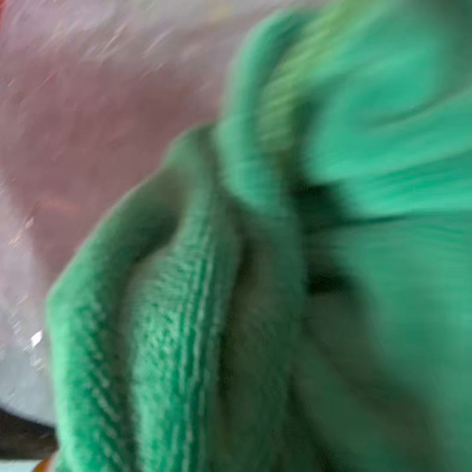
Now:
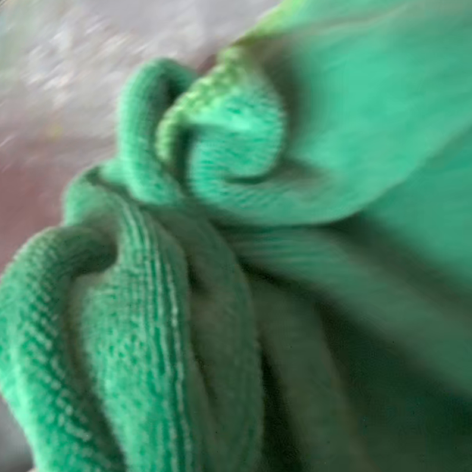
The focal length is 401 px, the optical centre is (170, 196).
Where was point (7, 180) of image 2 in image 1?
[158, 81]
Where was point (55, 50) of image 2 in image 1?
out of view
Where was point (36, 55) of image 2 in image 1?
out of view
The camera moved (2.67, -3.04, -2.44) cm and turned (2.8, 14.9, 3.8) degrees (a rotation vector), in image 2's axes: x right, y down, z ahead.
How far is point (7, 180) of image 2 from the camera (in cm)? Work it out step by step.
Same point in image 1: (158, 81)
Lens distortion: small, but non-square pixels can throw off triangulation
Depth ≈ 20.1 cm
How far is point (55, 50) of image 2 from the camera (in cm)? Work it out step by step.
Same point in image 1: out of view, so can't triangulate
Depth ≈ 19.3 cm
